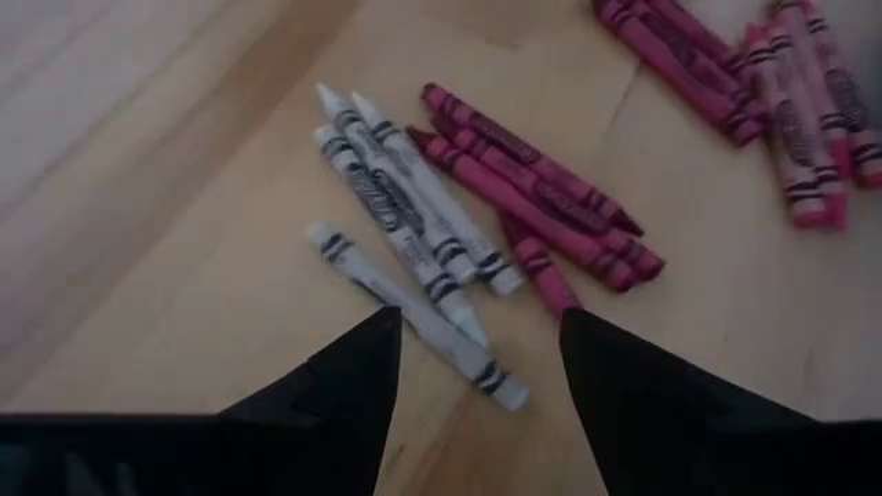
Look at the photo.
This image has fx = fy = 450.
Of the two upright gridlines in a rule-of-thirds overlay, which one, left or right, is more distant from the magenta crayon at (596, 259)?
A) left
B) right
A) left
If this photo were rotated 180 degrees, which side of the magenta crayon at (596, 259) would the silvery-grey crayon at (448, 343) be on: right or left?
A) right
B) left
A) right
